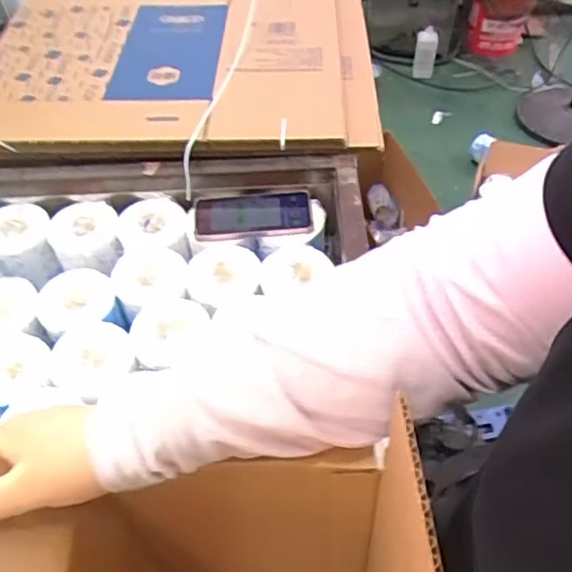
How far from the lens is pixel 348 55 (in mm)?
1062

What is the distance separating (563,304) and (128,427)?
9.42 inches

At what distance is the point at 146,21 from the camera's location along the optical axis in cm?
107.0

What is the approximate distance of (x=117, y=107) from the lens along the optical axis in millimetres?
894

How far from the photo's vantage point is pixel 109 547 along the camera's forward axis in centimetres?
59.6

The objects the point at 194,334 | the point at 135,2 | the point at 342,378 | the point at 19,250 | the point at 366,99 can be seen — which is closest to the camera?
the point at 342,378

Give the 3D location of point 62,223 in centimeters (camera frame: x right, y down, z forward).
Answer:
(-32.0, -9.0, 85.5)

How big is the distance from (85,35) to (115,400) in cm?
67.3

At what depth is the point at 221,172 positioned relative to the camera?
2.874 feet

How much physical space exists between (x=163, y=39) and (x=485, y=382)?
908 mm

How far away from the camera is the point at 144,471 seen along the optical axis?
1.134 feet

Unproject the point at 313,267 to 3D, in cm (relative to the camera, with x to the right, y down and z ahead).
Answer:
(3.6, -2.5, 78.8)

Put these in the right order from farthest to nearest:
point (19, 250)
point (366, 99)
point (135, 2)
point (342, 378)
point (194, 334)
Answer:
point (135, 2) → point (366, 99) → point (19, 250) → point (194, 334) → point (342, 378)

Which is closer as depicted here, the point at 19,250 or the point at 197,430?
the point at 197,430

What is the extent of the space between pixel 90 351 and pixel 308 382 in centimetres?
46.0

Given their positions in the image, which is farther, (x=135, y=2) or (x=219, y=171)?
(x=135, y=2)

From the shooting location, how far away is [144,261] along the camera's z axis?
0.82m

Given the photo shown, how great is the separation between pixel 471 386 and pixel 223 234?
0.54 meters

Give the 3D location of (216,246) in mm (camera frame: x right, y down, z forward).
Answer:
(-96, -55, 828)

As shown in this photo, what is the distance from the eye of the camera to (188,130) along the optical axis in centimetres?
86.7

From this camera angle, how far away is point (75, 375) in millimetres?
701

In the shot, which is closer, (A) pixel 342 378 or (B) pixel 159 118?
(A) pixel 342 378

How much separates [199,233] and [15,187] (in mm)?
275
